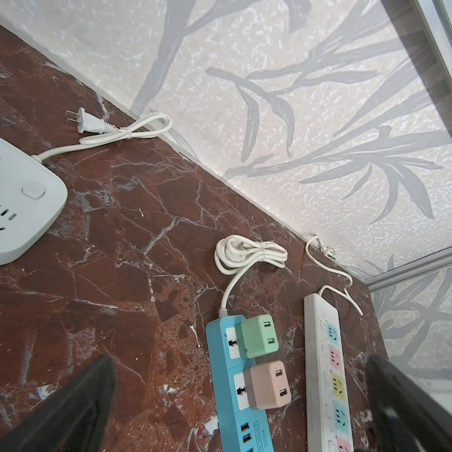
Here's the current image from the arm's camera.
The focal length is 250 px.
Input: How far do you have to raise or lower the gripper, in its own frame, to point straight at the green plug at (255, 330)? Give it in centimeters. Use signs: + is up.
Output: -15.5
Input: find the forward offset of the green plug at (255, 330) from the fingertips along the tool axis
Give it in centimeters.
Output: 15.8
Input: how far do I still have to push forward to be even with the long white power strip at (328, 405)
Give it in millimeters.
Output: 168
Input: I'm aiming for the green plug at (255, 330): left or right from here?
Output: right
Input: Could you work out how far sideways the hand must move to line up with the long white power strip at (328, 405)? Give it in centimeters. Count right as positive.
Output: 13.8
